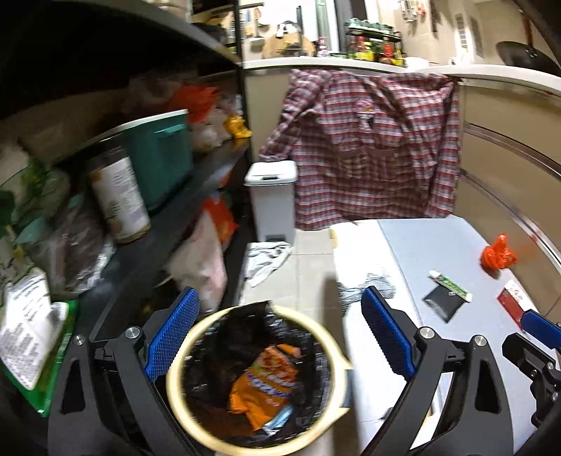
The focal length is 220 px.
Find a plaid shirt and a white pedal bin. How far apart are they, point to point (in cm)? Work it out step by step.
Plaid shirt: at (372, 146), depth ≈ 83.9 cm
White pedal bin: at (269, 181), depth ≈ 77.6 cm
Gap in the image plane ≈ 48.1 cm
Depth gap = 83.9 - 77.6 = 6.3 cm
Straight-line distance = √(gap in the image plane² + depth gap²) = √(48.1² + 6.3²) = 48.5 cm
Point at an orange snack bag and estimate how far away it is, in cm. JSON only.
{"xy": [259, 393], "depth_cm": 32.6}
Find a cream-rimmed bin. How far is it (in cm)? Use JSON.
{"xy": [336, 409], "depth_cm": 21.2}
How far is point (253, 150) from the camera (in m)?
0.96
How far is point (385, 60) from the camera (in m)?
0.96
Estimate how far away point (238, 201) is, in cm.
105.4
